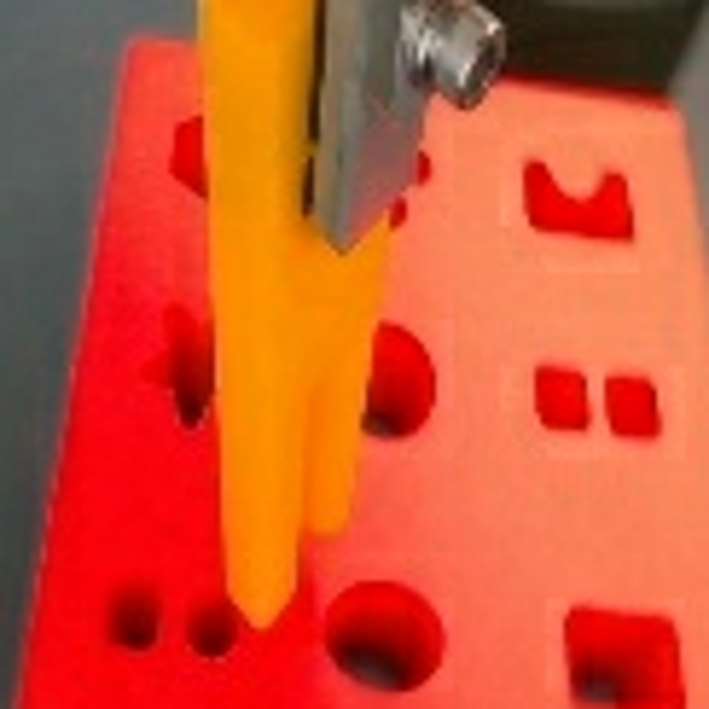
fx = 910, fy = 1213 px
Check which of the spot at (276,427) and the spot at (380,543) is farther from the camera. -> the spot at (380,543)
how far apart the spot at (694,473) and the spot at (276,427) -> 19.7 cm
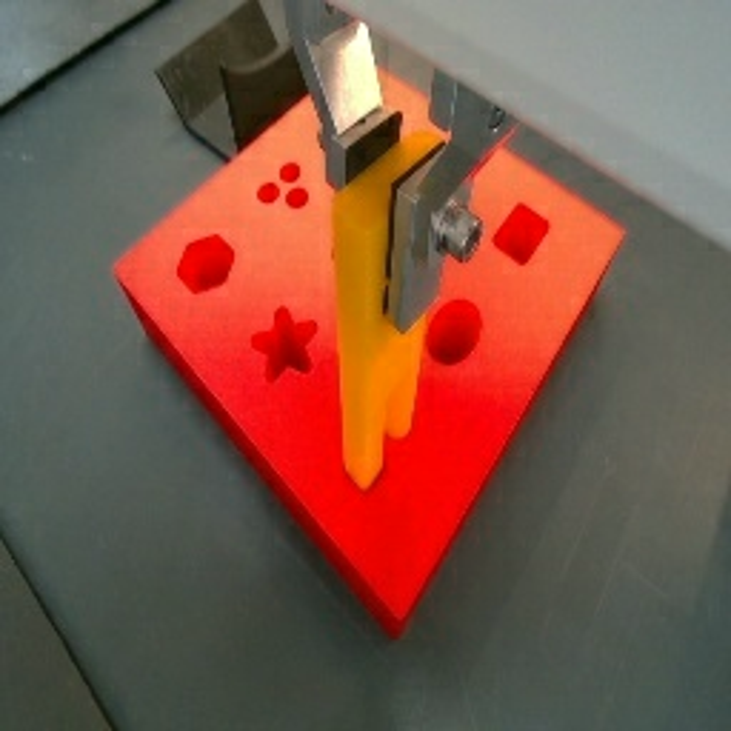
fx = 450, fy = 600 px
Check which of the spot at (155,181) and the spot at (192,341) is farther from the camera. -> the spot at (155,181)
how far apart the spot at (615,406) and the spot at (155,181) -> 37.6 cm
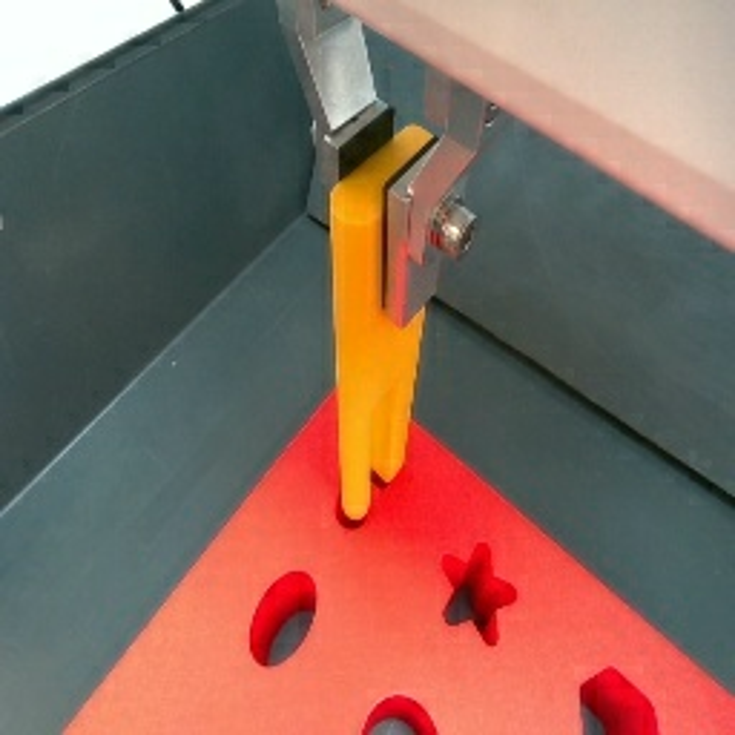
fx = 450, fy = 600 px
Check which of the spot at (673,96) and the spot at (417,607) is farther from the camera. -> the spot at (417,607)
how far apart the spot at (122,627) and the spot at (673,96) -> 30.2 cm
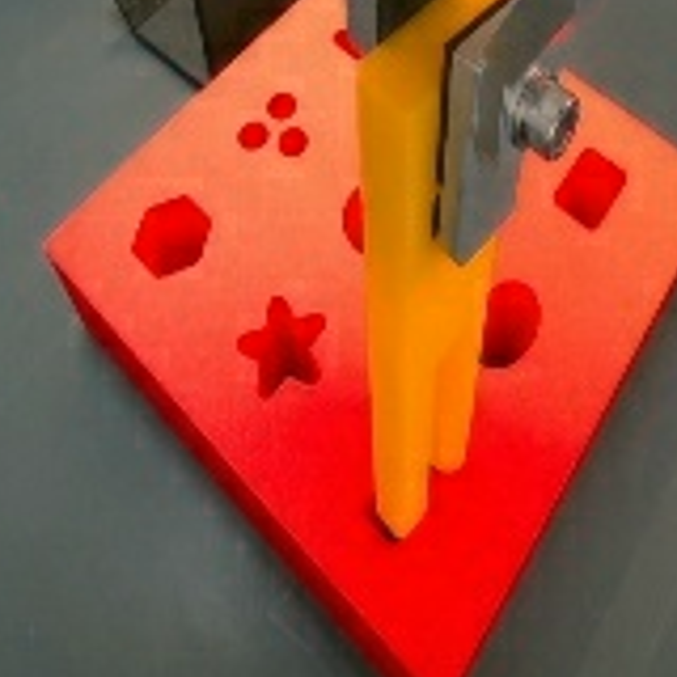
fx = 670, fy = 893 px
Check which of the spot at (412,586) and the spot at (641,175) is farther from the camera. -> the spot at (641,175)
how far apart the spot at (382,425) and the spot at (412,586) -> 6.8 cm
